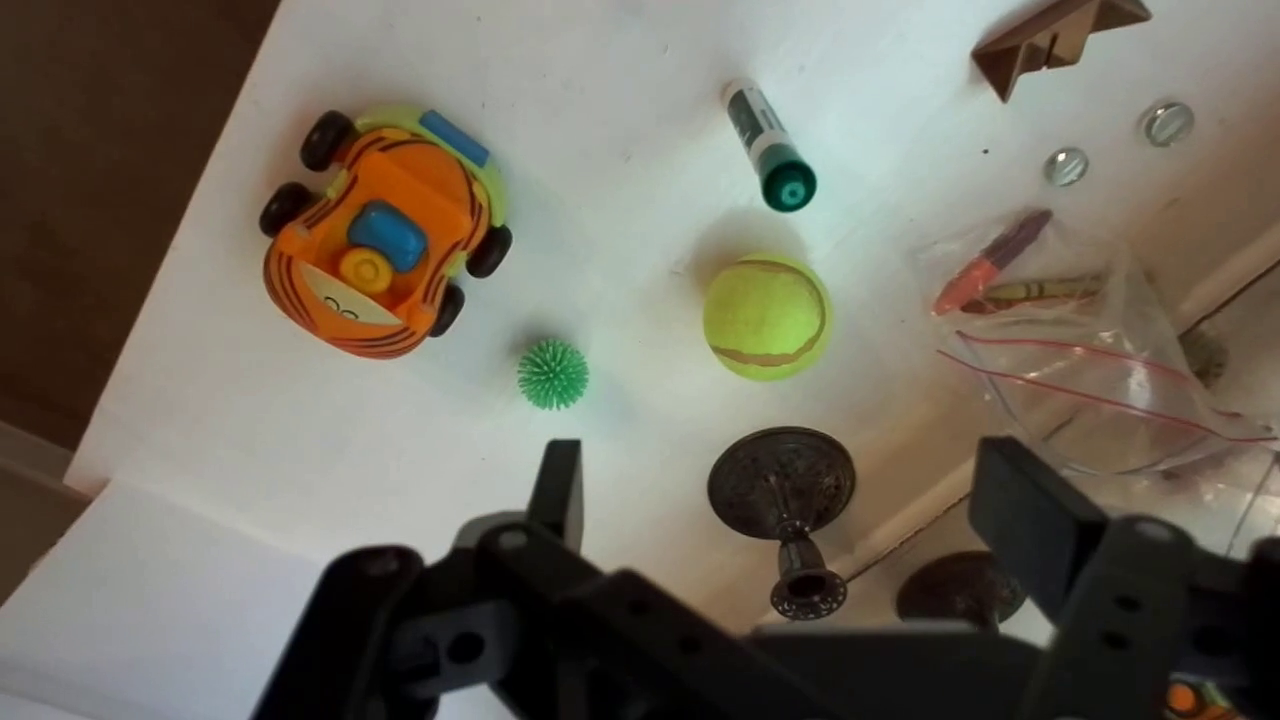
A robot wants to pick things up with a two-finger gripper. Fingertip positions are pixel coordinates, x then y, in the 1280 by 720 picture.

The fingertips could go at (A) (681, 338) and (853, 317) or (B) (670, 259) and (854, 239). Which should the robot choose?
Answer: A

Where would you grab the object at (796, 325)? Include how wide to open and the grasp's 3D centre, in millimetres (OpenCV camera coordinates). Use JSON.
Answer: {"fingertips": [[684, 332], [847, 279]], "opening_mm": 82, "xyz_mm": [58, -29, 358]}

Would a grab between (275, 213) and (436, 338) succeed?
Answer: Yes

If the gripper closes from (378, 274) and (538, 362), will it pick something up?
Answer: No

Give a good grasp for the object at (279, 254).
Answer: [[295, 174], [476, 290]]

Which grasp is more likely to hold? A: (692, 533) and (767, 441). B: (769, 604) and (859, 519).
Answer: B

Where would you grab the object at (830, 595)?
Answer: [[751, 587], [842, 521]]

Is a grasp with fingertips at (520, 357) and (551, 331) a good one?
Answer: No

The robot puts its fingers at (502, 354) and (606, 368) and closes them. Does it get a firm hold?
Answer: Yes

